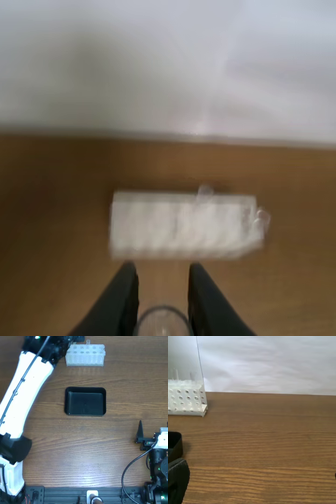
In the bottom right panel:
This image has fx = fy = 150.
whats the distance gripper tips -> the white rack at (170, 397) Answer: About 0.431 meters
